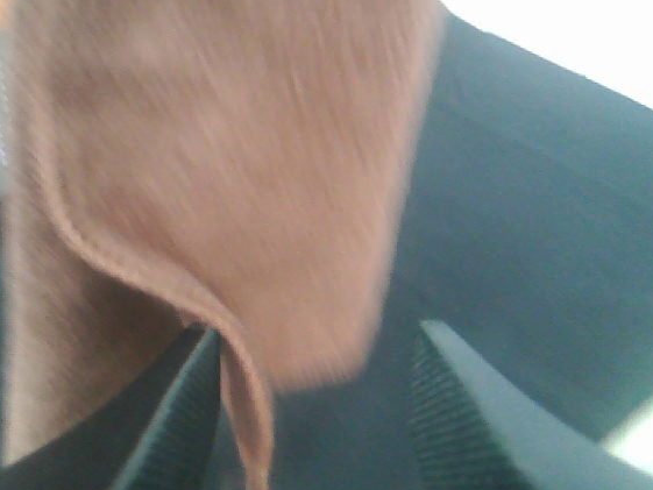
<question>Which is farther away in this picture, the point at column 538, row 30 or the point at column 602, row 292?</question>
<answer>point at column 538, row 30</answer>
<question>how far apart the point at column 490, row 239 and the point at column 477, row 224
Use cm. Digits only.</question>
<answer>2.0</answer>
<question>Give the range difference of the point at column 510, row 133 relative to the point at column 490, row 239. Use cm. Digits only.</question>
<answer>13.2</answer>
<question>How much distance separates the camera from the point at column 482, row 62, in cm? Digits only.</question>
<answer>82.3</answer>
<question>does the point at column 477, row 224 sit further than 30 centimeters away from the lens
Answer yes or no.</question>
<answer>Yes</answer>
<question>In three-dimensional space, how far apart are the point at column 602, row 292 and the point at column 576, row 179, in cm? Digits only.</question>
<answer>17.0</answer>
<question>Not the pixel distance, the real one: how far is the point at column 538, row 30 from the point at column 482, row 62, in cm? Digits only.</question>
<answer>8.1</answer>
<question>What is the distance between the camera and the point at column 576, row 179, in cm? Digits only.</question>
<answer>70.4</answer>
